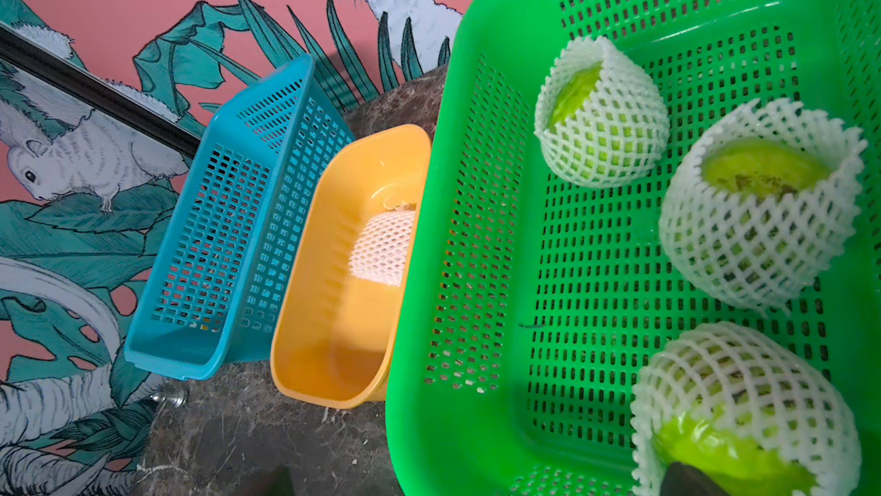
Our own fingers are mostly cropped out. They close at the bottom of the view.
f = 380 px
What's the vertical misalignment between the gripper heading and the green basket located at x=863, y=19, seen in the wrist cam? 11.0 cm up.
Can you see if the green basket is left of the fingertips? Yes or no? No.
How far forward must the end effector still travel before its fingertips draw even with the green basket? About 17.9 cm.
